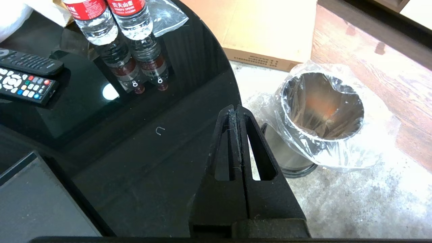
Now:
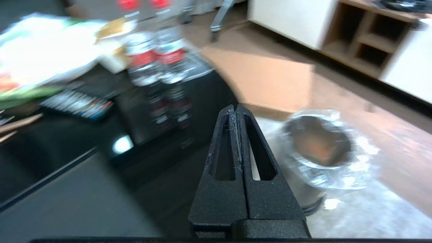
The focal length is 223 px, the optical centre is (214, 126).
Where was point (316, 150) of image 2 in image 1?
[319, 111]
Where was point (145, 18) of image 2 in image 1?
out of view
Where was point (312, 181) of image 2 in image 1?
[311, 157]
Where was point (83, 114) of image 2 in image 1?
[23, 93]
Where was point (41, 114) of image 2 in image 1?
out of view
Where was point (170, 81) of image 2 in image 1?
[137, 36]
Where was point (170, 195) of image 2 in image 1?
[142, 201]
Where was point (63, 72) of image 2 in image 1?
out of view
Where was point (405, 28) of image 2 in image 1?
out of view
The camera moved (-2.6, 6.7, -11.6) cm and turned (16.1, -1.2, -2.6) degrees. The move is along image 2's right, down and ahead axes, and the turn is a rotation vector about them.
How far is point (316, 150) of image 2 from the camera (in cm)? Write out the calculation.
Same point in image 1: (319, 111)
Lens distortion: small
Without the rotation = (319, 111) rotated by (-16.1, 1.2, 2.6) degrees = (327, 180)
Parallax in y = 180 - 150 = 30 px
Pixels from centre = 180 - 126 = 54 px
Depth = (focal length · move down - pixels from centre · move ahead) / parallax = (223 · 6.7 - 54 · (-11.6)) / 30 = (1494.1 - (-626.4)) / 30 = 2120.5 / 30 = 70.7 cm
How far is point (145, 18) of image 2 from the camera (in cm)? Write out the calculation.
Same point in image 1: out of view, so can't triangulate
Depth by eye ≈ 49.1 cm
